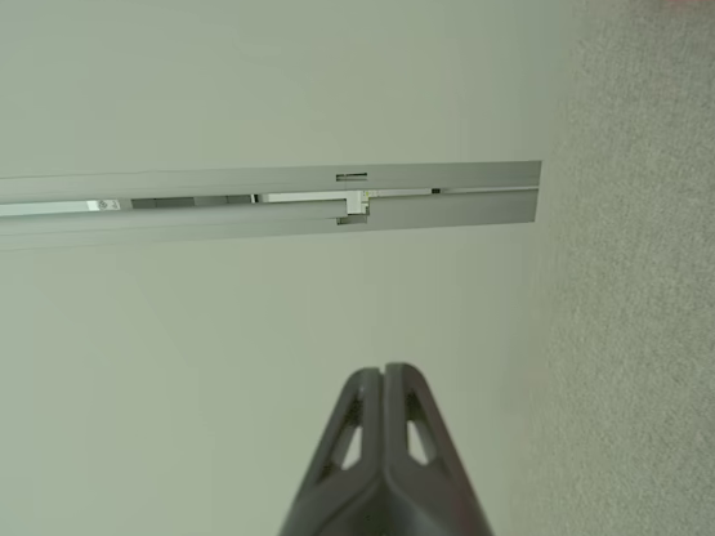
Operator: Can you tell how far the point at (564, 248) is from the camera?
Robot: 0.357 metres.
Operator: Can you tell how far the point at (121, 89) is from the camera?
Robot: 0.664 metres.
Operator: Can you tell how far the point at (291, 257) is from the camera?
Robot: 0.755 metres.
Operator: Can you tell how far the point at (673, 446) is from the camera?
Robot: 0.237 metres.
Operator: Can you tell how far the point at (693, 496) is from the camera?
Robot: 0.224 metres.
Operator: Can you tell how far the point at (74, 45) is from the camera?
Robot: 0.642 metres.
